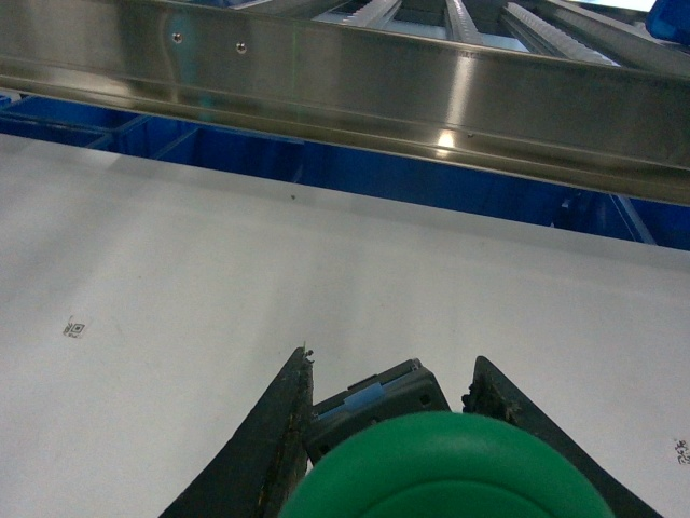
In terms of depth, which comes first from the camera: the surface at (595, 266) or the green button at (442, 469)?
A: the green button at (442, 469)
B: the surface at (595, 266)
A

Which is the far one, the surface at (133, 192) or the surface at (360, 338)?
A: the surface at (133, 192)
B: the surface at (360, 338)
A

How far back from the lens is the surface at (592, 349)?
A: 72.8 cm
B: 36.2 cm
B

